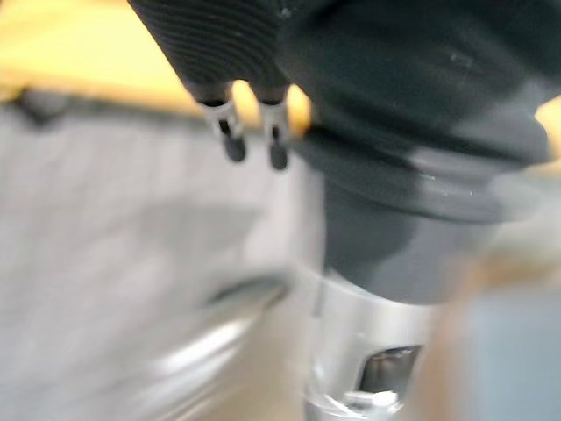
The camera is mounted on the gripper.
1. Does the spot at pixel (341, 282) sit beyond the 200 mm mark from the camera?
No
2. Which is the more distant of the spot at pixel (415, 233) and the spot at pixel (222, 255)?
The spot at pixel (222, 255)
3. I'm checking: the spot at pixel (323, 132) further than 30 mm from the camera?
Yes
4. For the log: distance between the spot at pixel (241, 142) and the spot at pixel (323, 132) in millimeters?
96 mm
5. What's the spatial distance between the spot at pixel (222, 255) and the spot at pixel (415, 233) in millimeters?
535 mm
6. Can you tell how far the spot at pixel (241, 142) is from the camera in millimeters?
152 mm
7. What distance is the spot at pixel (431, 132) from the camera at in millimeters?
53 mm
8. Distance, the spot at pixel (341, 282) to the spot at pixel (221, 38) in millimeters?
88 mm
